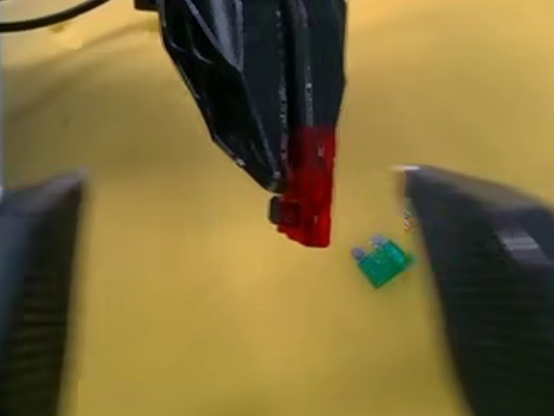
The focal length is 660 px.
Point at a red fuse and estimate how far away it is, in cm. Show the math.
Position in the image: (306, 189)
Endpoints: (299, 243), (306, 126)
Size in pixels = √((306 − 299)² + (243 − 126)²) = 117 px
Actual size ≈ 1.9 cm
Depth = focal length × actual size / size in pixels = 660 × 1.9 / 117 = 10.7 cm
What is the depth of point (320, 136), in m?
0.106
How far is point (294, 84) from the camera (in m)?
0.110
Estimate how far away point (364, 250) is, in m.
0.262
